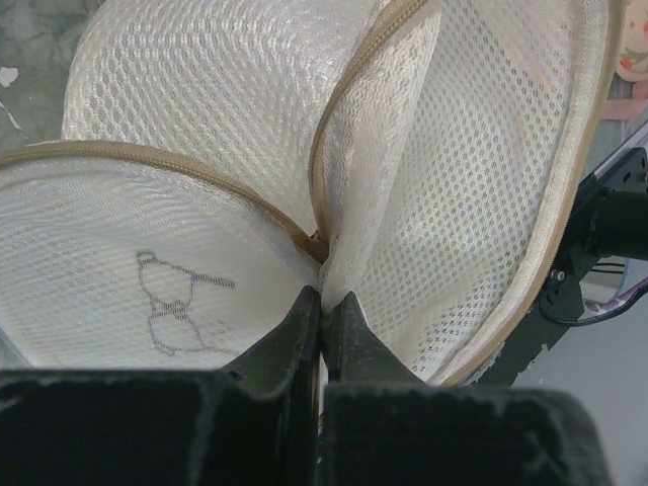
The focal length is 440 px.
- Give me the depth of the black emblem located at (171, 303). (Unit: centimeters) Format: JSON
- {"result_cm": 18.4}
- More than 10 centimetres between the camera and the bag located at (227, 101)? Format: JSON
- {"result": true}
- In three-dimensional space, how far apart are the spot at pixel (605, 78) and the spot at pixel (112, 54)? (Unit: centimeters) Format: JSON
- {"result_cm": 18.6}
- Compute the depth of the spot at pixel (390, 71) in camera coordinates. (Unit: centimeters) Format: JSON
- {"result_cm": 13.2}
- How much distance separates the camera from the spot at pixel (605, 78)? (Unit: centimeters) Format: JSON
- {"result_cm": 15.2}
- how far apart the bag located at (227, 101) and the black emblem located at (171, 303)
(Unit: centimeters) Format: JSON
- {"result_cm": 8.4}
